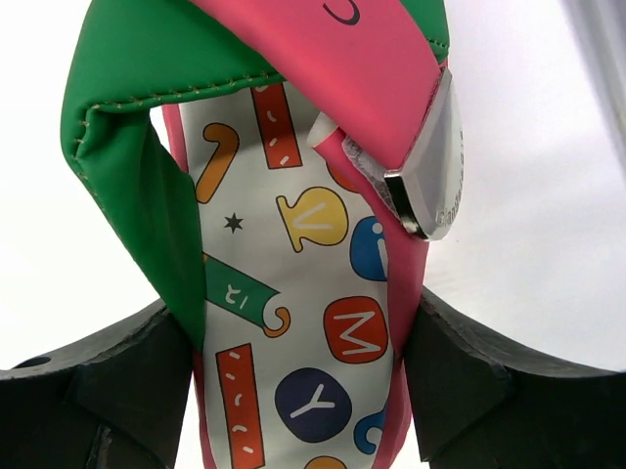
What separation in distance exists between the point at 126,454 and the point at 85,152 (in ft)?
0.211

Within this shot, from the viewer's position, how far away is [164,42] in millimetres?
76

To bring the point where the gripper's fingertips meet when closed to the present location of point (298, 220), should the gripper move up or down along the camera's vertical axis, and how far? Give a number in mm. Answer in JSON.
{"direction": "up", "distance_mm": 24}

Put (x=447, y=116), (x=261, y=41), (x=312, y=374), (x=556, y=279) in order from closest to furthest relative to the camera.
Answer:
(x=261, y=41)
(x=447, y=116)
(x=312, y=374)
(x=556, y=279)

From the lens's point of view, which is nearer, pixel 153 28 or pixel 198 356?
pixel 153 28

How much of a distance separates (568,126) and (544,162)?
0.026 metres

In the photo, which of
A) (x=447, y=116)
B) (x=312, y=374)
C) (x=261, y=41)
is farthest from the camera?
(x=312, y=374)

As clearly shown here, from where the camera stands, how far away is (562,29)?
23.3cm

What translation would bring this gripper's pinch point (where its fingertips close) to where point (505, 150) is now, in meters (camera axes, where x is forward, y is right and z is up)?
(0.087, 0.122, 0.072)

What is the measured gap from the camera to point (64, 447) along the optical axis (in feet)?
0.212

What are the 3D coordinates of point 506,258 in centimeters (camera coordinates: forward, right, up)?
(23.6, 11.7, -1.3)

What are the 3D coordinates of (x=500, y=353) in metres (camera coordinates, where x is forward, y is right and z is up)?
(0.076, 0.037, -0.023)

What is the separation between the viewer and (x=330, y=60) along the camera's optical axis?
0.077m

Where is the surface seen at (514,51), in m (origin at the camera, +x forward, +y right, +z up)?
(0.235, 0.123, 0.115)

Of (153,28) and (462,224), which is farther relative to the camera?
(462,224)

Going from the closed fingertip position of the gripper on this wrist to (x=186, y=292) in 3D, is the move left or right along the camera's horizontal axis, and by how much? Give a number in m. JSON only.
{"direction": "left", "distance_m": 0.030}

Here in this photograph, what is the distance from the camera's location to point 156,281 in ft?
0.323

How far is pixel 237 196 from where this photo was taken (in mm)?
109

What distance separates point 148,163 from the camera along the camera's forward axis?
0.091 m

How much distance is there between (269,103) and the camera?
10.5 cm

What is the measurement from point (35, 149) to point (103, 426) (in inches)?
10.34

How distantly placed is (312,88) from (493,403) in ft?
0.221

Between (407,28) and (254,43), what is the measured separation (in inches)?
1.47

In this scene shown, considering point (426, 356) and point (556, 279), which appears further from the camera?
point (556, 279)

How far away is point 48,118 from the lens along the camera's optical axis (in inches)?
10.35

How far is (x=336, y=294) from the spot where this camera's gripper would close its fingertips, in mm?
39

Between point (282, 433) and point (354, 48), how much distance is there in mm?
110
